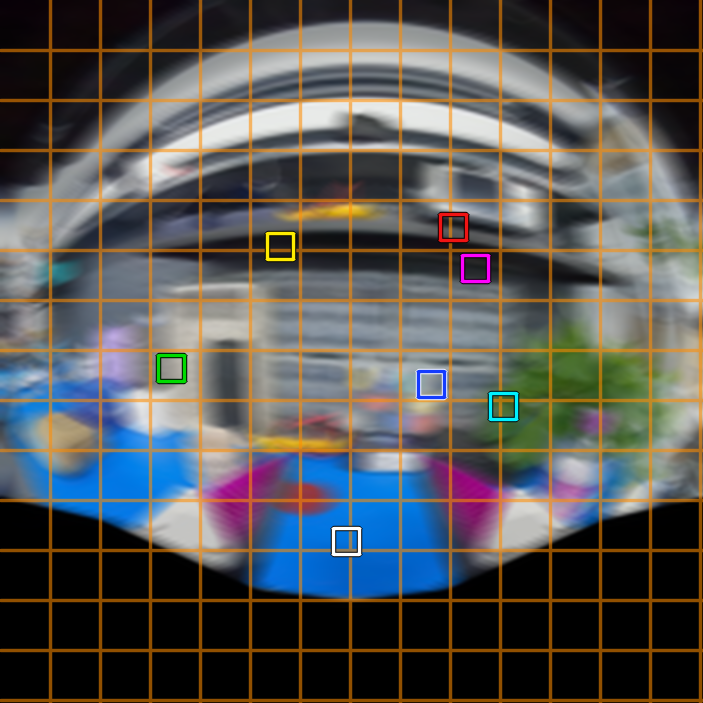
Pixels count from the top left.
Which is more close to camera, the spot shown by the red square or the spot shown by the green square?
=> spot shown by the red square
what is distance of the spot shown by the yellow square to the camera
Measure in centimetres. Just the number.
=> 61.7
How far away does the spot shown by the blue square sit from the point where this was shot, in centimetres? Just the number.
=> 54.2
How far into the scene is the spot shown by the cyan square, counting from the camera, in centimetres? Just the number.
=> 43.0
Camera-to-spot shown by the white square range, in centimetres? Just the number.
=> 31.1
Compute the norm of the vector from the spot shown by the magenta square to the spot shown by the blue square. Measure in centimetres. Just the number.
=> 37.7
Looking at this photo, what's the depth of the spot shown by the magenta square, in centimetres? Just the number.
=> 68.7
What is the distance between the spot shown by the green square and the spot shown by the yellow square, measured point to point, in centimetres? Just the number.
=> 39.9
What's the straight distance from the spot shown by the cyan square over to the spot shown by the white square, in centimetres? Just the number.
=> 34.3
